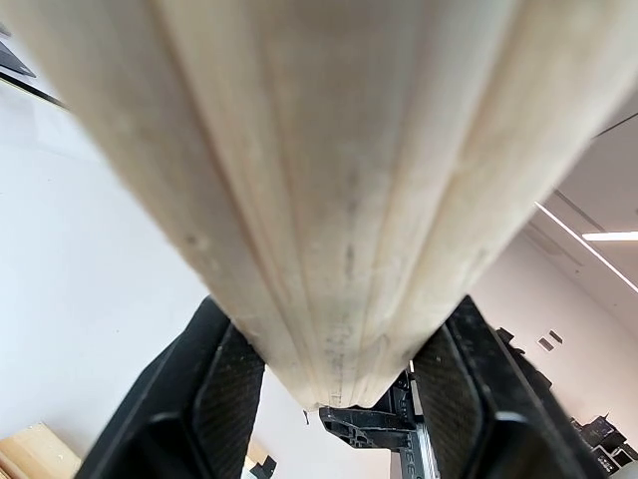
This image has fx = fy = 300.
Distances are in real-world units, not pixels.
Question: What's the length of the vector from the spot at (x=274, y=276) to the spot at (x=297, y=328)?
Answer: about 1.6 centimeters

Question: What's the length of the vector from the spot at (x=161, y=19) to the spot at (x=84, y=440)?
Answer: about 32.4 centimeters

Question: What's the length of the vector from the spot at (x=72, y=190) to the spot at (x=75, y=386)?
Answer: about 35.2 centimeters

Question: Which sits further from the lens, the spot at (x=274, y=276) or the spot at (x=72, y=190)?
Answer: the spot at (x=72, y=190)

